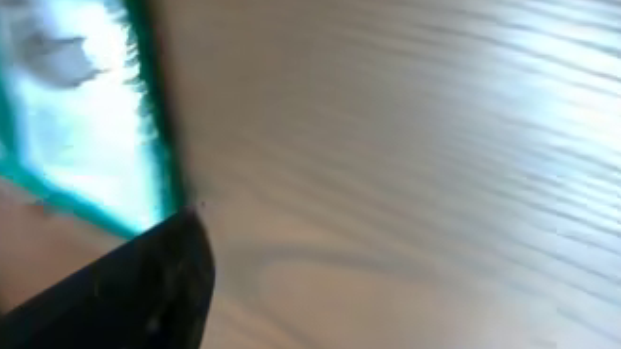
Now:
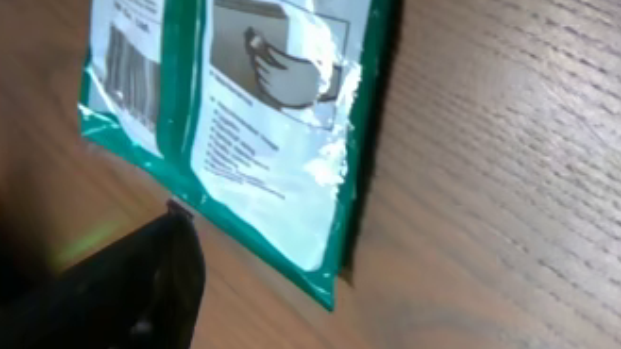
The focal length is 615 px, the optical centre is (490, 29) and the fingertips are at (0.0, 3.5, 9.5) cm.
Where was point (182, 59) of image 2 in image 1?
out of view
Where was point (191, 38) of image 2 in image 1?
out of view
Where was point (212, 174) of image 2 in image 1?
[52, 166]
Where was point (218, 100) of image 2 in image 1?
[27, 95]
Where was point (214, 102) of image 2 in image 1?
[25, 98]
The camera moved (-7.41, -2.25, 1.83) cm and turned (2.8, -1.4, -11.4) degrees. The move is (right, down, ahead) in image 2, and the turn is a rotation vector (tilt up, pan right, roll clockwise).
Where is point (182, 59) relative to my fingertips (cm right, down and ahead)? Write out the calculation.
In image 1: out of view, so can't triangulate
Estimated depth: about 21.0 cm
Right of the camera = (x - centre x) * depth / focal length = (182 - 490) * 21.0 / 615 = -10.5 cm
Down from the camera = (y - centre y) * depth / focal length = (59 - 29) * 21.0 / 615 = 1.0 cm
From the fingertips = (right, down, depth) - fingertips = (-10.5, 1.0, 21.0) - (0.0, 3.5, 9.5) = (-10.5, -2.5, 11.5) cm
Would the fingertips close on that exact spot? no
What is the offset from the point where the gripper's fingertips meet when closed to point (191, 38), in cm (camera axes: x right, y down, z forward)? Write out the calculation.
In image 1: out of view, so can't triangulate
Estimated depth: about 20.4 cm
Right of the camera = (x - centre x) * depth / focal length = (191 - 490) * 20.4 / 615 = -9.9 cm
Down from the camera = (y - centre y) * depth / focal length = (38 - 29) * 20.4 / 615 = 0.3 cm
From the fingertips = (right, down, depth) - fingertips = (-9.9, 0.3, 20.4) - (0.0, 3.5, 9.5) = (-9.9, -3.2, 10.9) cm
Would the fingertips close on that exact spot? no
